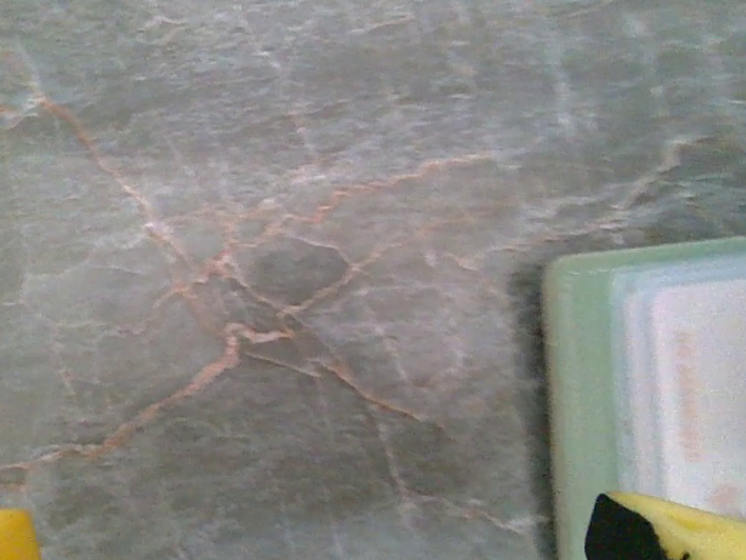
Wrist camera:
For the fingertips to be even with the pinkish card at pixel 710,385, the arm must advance 3.9cm.
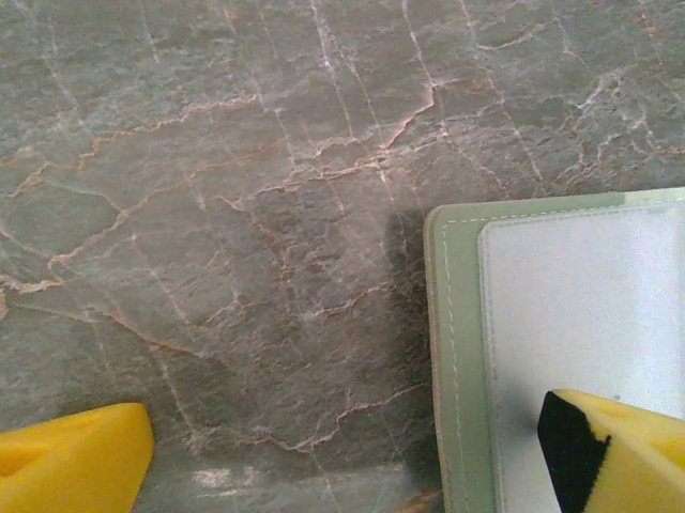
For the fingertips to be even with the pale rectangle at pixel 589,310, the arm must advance 1.8cm.
